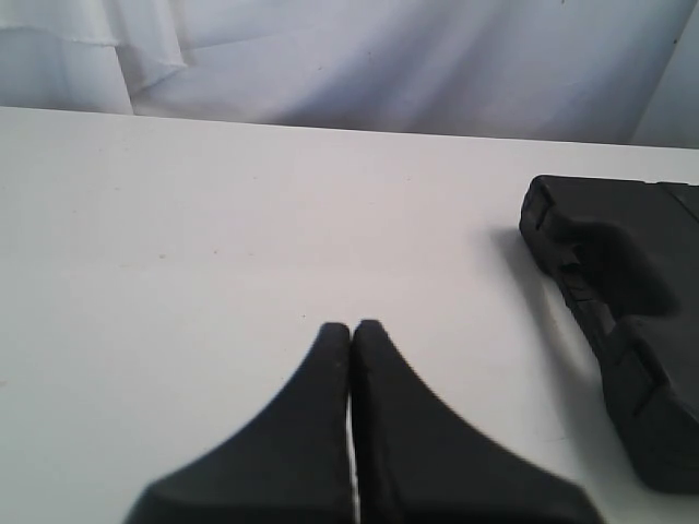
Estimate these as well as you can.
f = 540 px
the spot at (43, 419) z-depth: 31.1 cm
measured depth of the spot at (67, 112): 68.9 cm
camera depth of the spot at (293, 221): 50.1 cm
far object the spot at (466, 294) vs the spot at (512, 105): the spot at (512, 105)
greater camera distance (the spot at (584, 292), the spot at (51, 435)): the spot at (584, 292)
